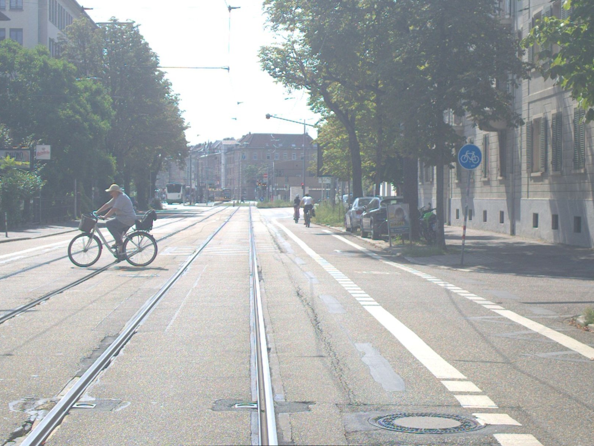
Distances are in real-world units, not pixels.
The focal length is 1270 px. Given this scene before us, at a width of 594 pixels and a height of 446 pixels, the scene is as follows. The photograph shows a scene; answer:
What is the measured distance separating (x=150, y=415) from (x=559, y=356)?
17.3ft

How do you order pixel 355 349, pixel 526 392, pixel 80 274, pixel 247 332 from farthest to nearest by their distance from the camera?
1. pixel 80 274
2. pixel 247 332
3. pixel 355 349
4. pixel 526 392

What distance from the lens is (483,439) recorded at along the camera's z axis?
8158 millimetres

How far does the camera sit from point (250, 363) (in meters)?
11.6

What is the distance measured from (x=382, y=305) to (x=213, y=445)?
9.96 metres

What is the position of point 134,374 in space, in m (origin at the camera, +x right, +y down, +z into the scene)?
(-1.37, 1.27, 10.79)

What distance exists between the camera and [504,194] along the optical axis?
48669 mm

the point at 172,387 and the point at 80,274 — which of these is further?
the point at 80,274

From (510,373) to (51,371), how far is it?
13.1 ft

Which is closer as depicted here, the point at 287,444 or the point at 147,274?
the point at 287,444

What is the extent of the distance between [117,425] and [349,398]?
6.46 ft

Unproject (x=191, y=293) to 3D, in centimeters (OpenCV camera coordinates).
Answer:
(-158, 106, 1912)

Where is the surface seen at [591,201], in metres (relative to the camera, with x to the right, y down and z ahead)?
(8.05, -0.59, 34.83)

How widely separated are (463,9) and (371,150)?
26337mm

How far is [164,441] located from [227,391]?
1.89 meters

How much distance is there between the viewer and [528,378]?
10.9m

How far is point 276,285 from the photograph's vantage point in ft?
69.4

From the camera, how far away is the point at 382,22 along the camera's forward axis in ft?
131

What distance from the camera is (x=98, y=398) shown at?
9.49 m

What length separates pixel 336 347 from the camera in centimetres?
1275

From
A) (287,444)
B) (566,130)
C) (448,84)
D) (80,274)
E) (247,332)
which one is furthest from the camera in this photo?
(566,130)

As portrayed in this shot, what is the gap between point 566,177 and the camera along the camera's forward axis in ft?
124

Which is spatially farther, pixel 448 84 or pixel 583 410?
pixel 448 84
